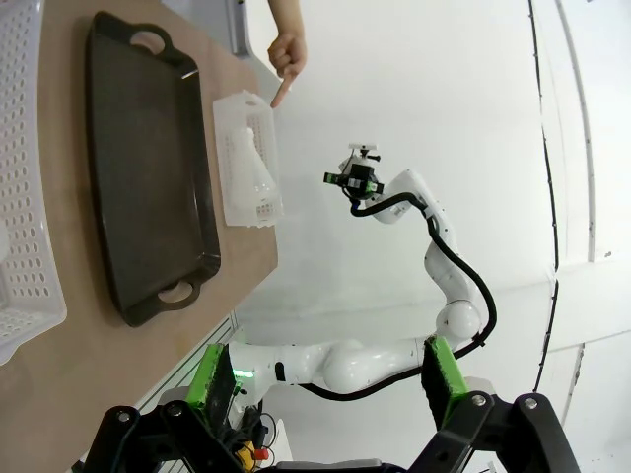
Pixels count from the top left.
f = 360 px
Operator: i need the depth for the surface at <391, 433>
Measure in metres.
Robot: 1.89 metres
Operator: Need depth of the surface at <527, 401> from the camera. Measure in metres.
Robot: 0.09 metres
Operator: Is the surface at <367, 406> set back farther from the camera than the surface at <406, 105>?
Robot: yes
Operator: Find the distance between the surface at <29, 399> and the camera. Measure in metres.
Robot: 0.23 metres
Operator: How far off is the surface at <68, 95> from whoever took this picture, in metres?
Robot: 0.30 metres
Operator: What distance separates the surface at <68, 95> from the surface at <527, 401>, in metres?
Robot: 0.45 metres
Operator: Where along the depth axis is the surface at <481, 36>, counting from the camera, in metres?
Robot: 1.38 metres
Operator: dist the surface at <391, 433> to the surface at <406, 105>, in metres?
Robot: 1.79 metres
